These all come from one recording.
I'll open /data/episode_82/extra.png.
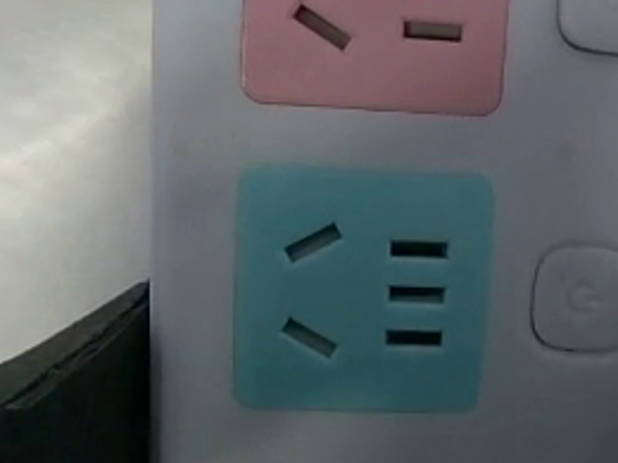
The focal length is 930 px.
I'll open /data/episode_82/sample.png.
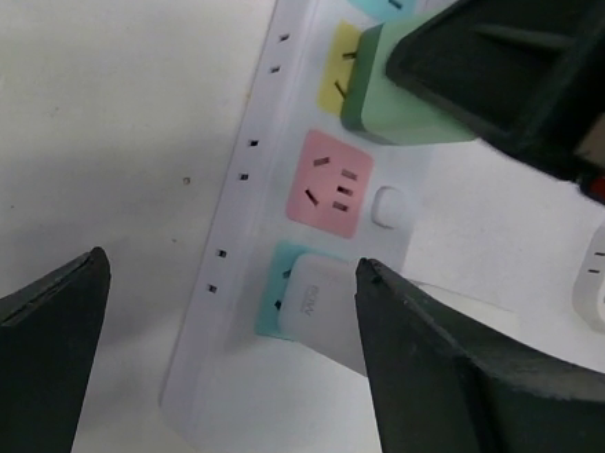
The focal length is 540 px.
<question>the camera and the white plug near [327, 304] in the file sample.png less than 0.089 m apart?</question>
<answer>no</answer>
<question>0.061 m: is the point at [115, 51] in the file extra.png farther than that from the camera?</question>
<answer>yes</answer>
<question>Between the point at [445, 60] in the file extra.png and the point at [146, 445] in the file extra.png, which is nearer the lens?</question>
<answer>Looks like the point at [445, 60] in the file extra.png.</answer>
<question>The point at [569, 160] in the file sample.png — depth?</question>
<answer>That's 0.116 m.</answer>
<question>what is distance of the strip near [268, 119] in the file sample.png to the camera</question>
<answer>Looks like 0.189 m.</answer>
